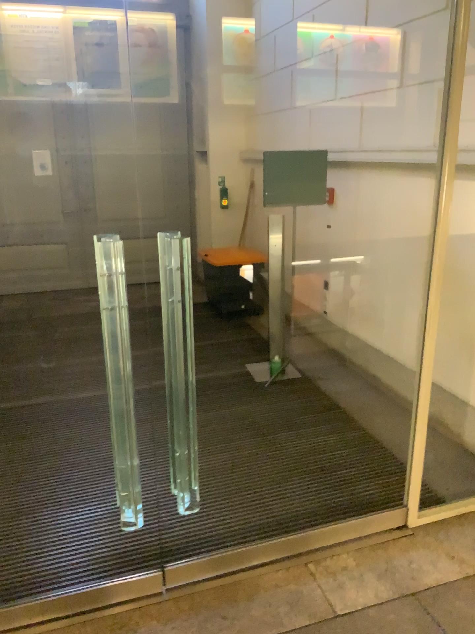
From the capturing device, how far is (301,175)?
13.2 feet

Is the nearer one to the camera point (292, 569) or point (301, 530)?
point (292, 569)

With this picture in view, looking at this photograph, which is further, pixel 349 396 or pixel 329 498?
pixel 349 396

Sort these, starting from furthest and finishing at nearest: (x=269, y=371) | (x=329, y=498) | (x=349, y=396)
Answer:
(x=269, y=371), (x=349, y=396), (x=329, y=498)

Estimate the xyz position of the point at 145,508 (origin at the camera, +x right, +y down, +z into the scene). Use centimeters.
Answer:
(-48, 104, 280)

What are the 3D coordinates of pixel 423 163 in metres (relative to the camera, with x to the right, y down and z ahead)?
(1.21, -0.95, 3.44)

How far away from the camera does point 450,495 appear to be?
2.88m

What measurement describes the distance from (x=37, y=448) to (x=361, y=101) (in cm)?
345

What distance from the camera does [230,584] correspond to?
2307 mm

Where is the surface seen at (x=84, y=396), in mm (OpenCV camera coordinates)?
(-1165, 659, 4047)

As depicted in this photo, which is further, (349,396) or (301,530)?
(349,396)

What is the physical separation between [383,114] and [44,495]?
3381 mm

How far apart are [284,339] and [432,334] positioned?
2.23 meters

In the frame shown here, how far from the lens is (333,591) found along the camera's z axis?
2277 millimetres

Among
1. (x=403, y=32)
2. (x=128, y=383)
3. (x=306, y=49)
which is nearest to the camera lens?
(x=128, y=383)

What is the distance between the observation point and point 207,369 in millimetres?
4602

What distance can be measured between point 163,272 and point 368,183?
2.68 metres

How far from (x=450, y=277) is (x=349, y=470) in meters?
1.27

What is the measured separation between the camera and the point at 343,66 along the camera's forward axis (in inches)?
170

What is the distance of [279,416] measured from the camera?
3.81 m

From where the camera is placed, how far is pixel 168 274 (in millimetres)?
1961

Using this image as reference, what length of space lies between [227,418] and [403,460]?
47.9 inches

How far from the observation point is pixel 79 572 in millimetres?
2371
